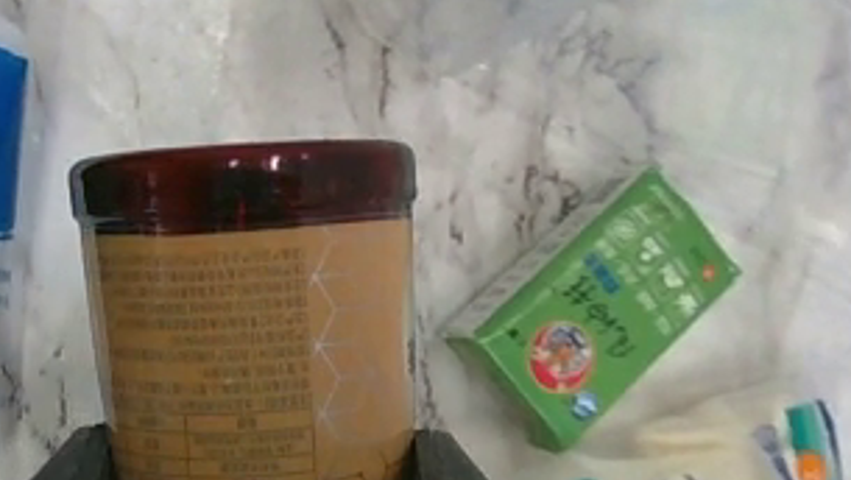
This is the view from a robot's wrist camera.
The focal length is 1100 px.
compared to the brown bottle, the small green carton at pixel (592, 305) is more to the right in this shot.
In distance from the camera, the small green carton at pixel (592, 305) compared with the brown bottle is farther.
